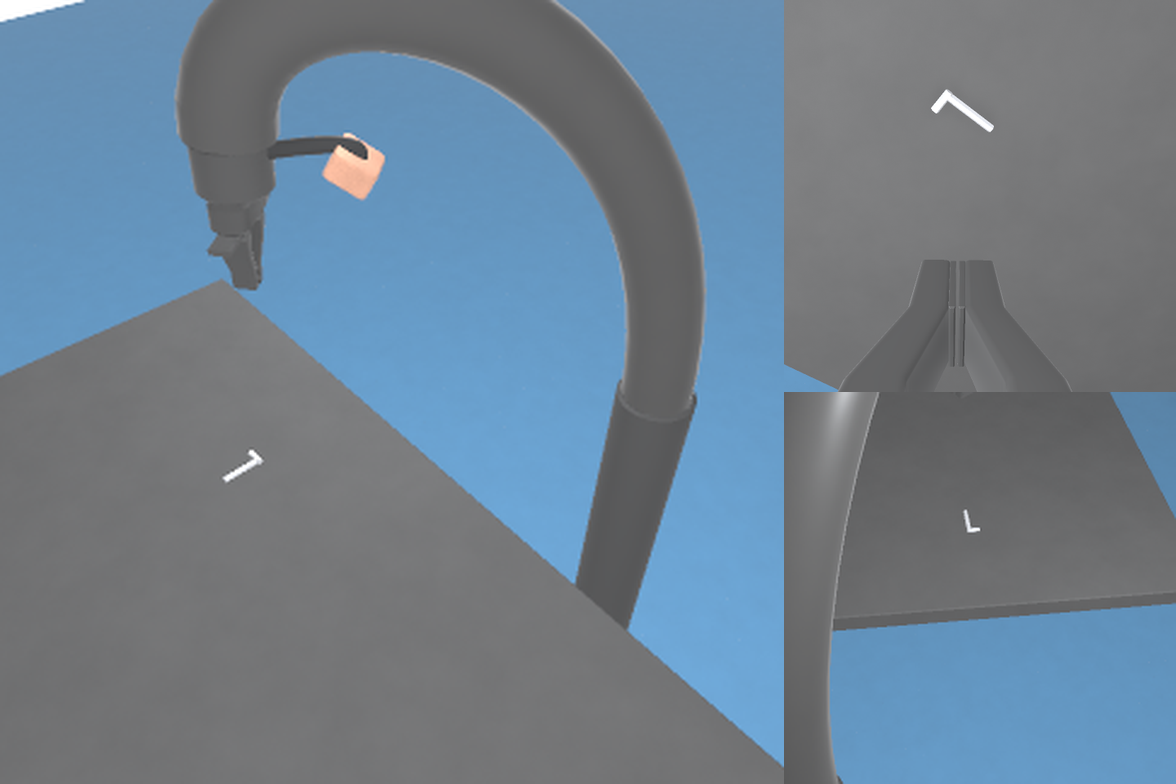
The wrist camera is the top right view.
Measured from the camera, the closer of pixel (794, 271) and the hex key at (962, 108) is the hex key at (962, 108).
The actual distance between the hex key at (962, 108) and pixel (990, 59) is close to 4.1cm.
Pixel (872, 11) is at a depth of 33.0cm.
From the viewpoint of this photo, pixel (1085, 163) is 40.3cm away.
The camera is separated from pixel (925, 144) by 38.3cm.
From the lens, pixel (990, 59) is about 35.3cm away.
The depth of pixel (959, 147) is 38.7cm.
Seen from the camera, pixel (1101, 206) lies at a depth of 42.5cm.
